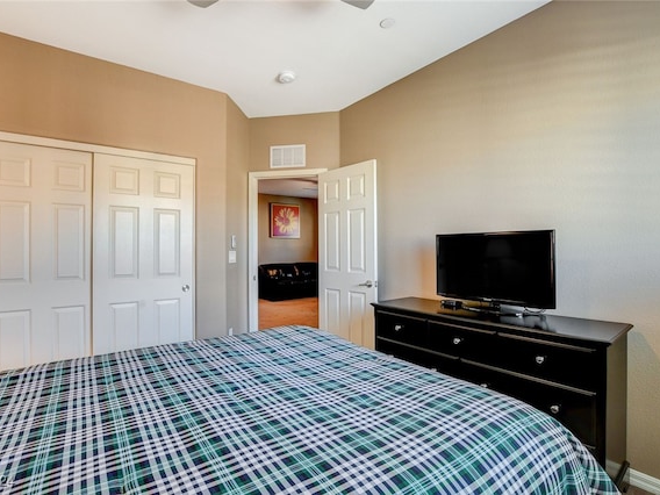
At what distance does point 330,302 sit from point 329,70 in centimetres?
220

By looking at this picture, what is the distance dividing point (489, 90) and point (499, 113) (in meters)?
0.20

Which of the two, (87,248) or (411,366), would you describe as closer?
(411,366)

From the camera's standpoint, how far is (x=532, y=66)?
89.0 inches

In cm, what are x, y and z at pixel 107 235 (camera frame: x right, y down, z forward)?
(-185, -10, 270)

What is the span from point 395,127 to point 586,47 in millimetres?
1452

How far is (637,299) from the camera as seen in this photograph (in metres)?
1.85

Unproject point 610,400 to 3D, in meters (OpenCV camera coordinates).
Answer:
(1.34, 0.73, 1.63)

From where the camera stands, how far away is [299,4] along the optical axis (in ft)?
6.86

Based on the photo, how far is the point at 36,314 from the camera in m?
2.41

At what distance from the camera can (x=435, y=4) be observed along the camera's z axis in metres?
2.12

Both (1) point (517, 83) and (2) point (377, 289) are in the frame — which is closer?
(1) point (517, 83)

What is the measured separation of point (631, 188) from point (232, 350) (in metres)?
2.31

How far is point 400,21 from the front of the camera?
227 centimetres

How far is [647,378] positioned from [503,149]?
1.58 meters

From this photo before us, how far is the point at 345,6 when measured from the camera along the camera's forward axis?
2117 millimetres

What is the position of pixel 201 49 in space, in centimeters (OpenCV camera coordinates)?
(-100, -154, 256)

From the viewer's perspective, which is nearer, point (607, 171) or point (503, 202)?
point (607, 171)

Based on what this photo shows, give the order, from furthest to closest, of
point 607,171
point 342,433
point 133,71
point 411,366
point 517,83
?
point 133,71, point 517,83, point 607,171, point 411,366, point 342,433

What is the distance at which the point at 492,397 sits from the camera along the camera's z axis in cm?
116

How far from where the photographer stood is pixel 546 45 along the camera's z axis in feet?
7.20

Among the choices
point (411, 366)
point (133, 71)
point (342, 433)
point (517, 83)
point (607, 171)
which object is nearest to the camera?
point (342, 433)

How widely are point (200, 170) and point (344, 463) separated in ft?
9.83
